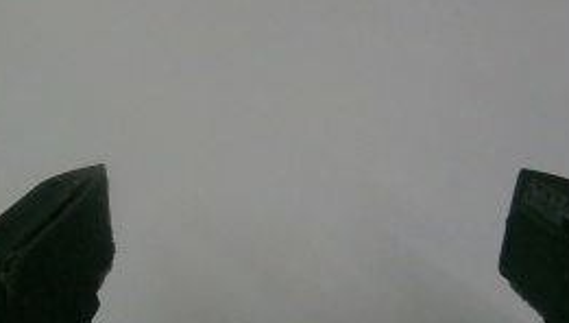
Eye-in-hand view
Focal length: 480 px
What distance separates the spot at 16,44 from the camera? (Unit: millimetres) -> About 294 mm from the camera.
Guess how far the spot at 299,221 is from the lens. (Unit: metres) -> Approximately 0.198 m.
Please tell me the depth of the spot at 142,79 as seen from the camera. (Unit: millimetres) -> Estimated at 268 mm.
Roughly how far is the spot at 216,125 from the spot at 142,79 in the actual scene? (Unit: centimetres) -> Around 6.1 cm, point to point.
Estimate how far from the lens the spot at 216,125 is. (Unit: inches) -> It's 9.4 in away.
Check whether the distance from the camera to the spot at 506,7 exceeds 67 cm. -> No.
